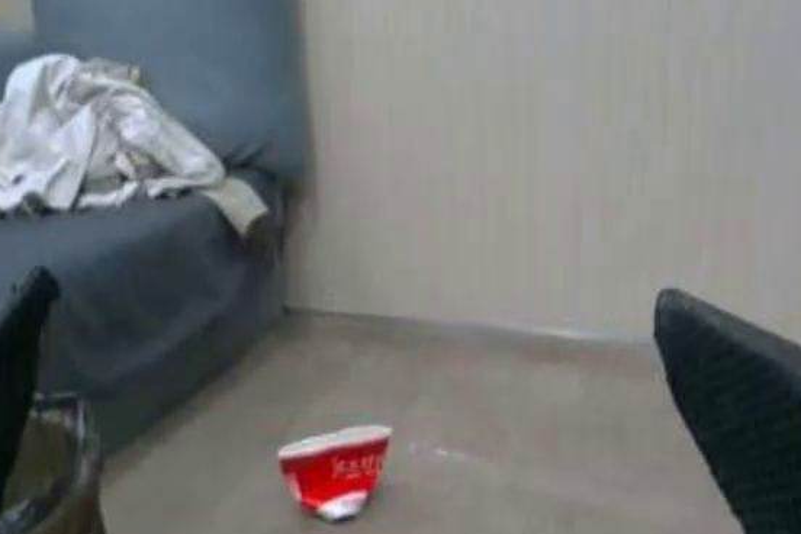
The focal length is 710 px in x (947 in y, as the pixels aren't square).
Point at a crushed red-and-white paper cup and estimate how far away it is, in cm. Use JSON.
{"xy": [333, 470], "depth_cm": 96.4}
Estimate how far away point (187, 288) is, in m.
1.254
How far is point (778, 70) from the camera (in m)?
1.112
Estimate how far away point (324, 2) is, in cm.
144.3
